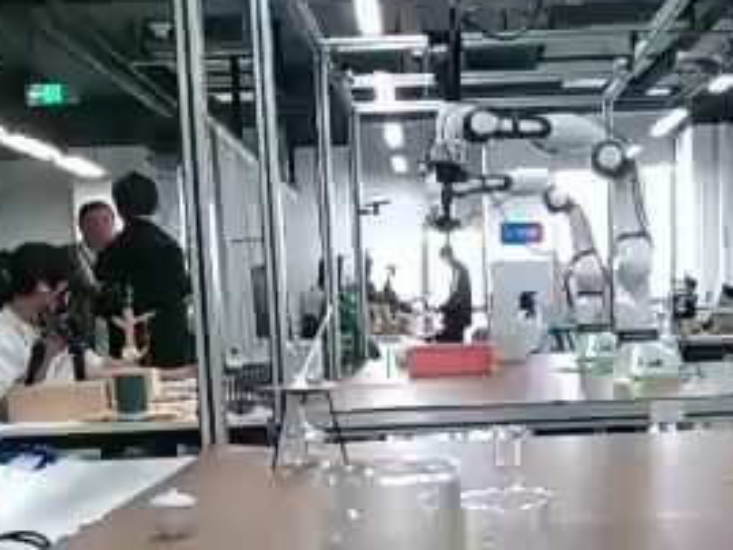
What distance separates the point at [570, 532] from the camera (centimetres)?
107.3
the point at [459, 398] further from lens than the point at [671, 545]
Yep.
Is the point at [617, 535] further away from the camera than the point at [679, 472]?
Nope.
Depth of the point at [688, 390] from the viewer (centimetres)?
271.2
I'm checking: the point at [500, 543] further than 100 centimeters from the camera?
Nope.
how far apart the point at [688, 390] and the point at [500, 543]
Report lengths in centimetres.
206.5
